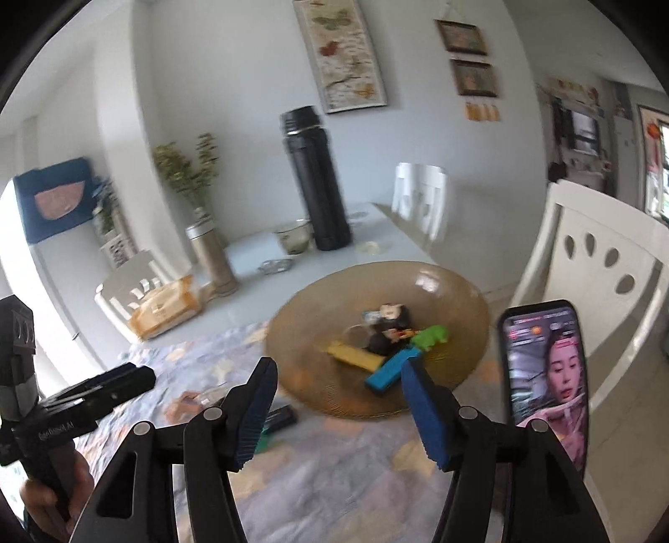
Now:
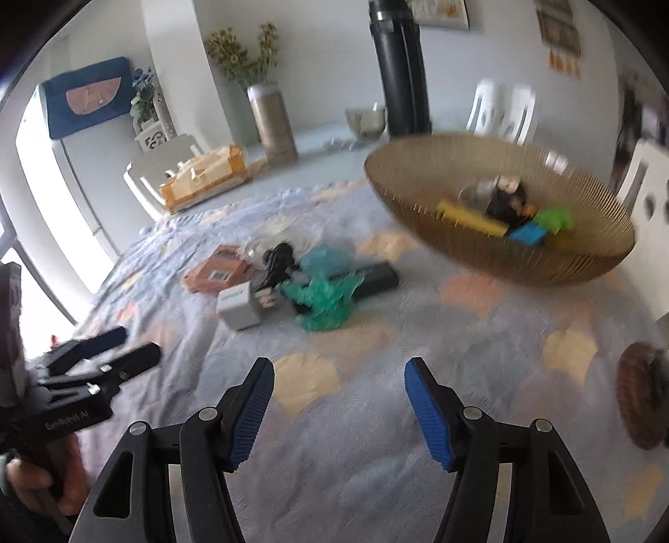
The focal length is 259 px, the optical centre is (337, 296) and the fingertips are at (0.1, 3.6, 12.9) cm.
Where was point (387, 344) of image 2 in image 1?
[288, 462]
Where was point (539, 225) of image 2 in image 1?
[414, 346]
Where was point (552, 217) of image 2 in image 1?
[426, 337]
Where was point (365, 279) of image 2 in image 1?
[275, 420]
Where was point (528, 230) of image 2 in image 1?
[402, 355]
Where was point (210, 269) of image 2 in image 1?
[181, 412]
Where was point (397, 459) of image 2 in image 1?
[294, 524]
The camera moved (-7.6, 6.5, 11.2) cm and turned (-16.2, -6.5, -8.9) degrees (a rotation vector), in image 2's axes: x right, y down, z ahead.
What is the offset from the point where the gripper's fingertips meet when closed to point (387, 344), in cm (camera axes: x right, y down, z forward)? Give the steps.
In image 1: (288, 462)
Lens distortion: too large to triangulate
Depth ≈ 16.2 cm
Right of the camera = (x - centre x) * depth / focal length = (387 - 337) * 16.2 / 259 = 3.1 cm
Down from the camera = (y - centre y) * depth / focal length = (344 - 296) * 16.2 / 259 = 3.0 cm
From the fingertips = (right, down, depth) - fingertips = (3.1, 3.0, 16.2) - (0.1, 3.6, 12.9) = (3.0, -0.6, 3.3) cm
Between the fingers? no
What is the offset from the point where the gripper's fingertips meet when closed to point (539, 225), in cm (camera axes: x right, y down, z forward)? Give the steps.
In image 1: (414, 346)
Lens distortion: too large to triangulate
Depth ≈ 19.1 cm
Right of the camera ≈ 20.1 cm
Down from the camera ≈ -7.1 cm
From the fingertips = (right, down, depth) - fingertips = (20.1, -7.1, 19.1) - (0.1, 3.6, 12.9) = (20.0, -10.7, 6.2) cm
Between the fingers? no
